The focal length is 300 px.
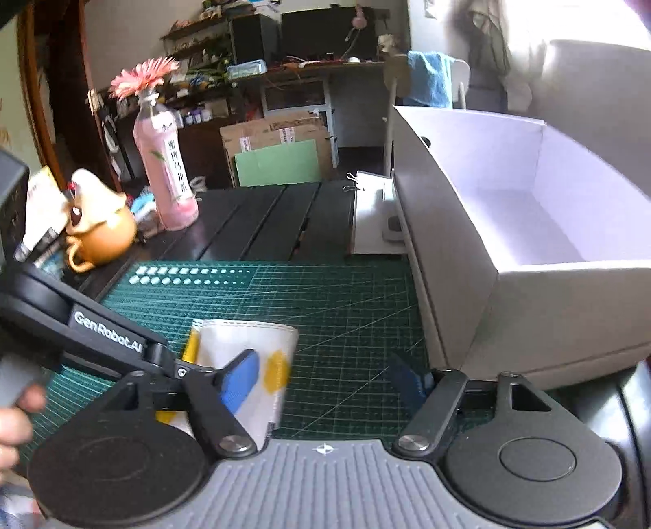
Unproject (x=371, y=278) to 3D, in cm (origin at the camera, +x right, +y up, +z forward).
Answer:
(4.2, 0.5, 27.7)

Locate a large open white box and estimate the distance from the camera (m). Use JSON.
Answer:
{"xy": [509, 228], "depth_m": 0.292}

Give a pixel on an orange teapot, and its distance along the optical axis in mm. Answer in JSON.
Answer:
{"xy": [102, 232], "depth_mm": 322}

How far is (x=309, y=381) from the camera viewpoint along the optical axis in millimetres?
198

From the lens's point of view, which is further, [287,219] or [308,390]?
[287,219]

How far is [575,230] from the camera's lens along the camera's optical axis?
0.828ft

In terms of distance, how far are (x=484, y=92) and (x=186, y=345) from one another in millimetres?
1703

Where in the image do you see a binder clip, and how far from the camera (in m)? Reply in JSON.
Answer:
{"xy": [354, 187], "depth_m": 0.447}

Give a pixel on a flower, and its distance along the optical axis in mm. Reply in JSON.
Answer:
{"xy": [145, 77], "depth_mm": 275}

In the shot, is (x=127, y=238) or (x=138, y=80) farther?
(x=127, y=238)

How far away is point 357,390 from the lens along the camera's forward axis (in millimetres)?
189

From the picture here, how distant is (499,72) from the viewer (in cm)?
98.2

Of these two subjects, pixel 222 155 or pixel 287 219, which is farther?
pixel 222 155

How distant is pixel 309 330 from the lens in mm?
235

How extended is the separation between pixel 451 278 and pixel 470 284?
0.028 meters

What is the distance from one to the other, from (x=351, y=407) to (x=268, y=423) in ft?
0.174

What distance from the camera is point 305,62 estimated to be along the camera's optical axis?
149.0 centimetres

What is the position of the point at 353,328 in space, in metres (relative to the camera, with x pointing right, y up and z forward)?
(0.021, -0.035, 0.231)

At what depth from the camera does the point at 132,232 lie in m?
0.373

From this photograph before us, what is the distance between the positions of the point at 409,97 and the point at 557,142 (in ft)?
2.696

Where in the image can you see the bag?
[248, 346]

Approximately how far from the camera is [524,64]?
2.569 feet
